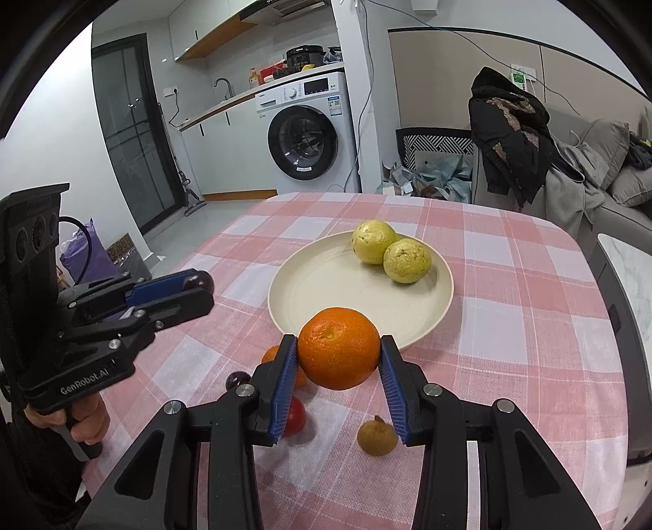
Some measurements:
**Answer down or up: on screen, which way is the washing machine near (304, 116) from the cream plate near (322, 274)? Return JSON.**
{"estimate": "up"}

**which direction in depth does the cream plate near (322, 274) travel to get to the orange near (338, 346): farther from the camera or closer to it? Return JSON.**
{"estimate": "closer"}

**Does the width of the orange near (338, 346) fall short of 0.05 m? Return JSON.**
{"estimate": true}

**Picture-wise, does getting the washing machine near (304, 116) to the orange near (338, 346) require moving it down or up? Return JSON.**
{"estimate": "down"}

**Camera-relative depth: does the washing machine near (304, 116) move closer or farther to get to the orange near (338, 346)? Return JSON.**
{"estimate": "closer"}

